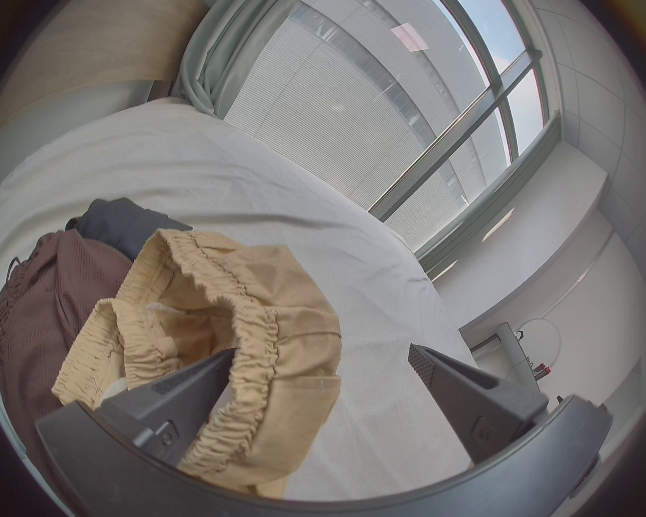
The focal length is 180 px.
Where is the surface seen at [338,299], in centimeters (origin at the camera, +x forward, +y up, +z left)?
(38.0, -8.8, -3.2)

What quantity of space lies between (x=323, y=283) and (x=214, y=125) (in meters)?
0.810

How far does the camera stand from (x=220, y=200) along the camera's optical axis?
1.090ft

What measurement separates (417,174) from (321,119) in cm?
82.6

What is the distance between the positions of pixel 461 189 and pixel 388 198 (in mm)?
779

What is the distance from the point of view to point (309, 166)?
1.116m

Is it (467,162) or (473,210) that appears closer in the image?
(467,162)

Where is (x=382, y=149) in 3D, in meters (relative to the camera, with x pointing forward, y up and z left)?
(1.126, 0.774, -0.421)

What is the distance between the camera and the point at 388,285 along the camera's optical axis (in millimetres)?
616

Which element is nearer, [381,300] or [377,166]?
[381,300]

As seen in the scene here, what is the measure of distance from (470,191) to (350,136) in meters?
1.326

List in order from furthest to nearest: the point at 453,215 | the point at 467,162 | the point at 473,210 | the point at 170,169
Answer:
the point at 453,215 > the point at 473,210 > the point at 467,162 > the point at 170,169

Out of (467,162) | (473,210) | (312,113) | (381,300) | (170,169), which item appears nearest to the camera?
(170,169)

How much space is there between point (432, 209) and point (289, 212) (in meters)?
1.522

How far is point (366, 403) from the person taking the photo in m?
0.249

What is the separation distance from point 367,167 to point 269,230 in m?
1.119

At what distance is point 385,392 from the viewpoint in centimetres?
28.8

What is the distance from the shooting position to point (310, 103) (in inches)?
32.79

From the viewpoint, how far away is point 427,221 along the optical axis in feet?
5.183

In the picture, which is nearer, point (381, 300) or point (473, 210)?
point (381, 300)

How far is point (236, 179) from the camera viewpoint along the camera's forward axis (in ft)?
1.398

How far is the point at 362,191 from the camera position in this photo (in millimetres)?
1349

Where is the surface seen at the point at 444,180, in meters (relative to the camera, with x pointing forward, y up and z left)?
(1.282, 0.659, -1.034)
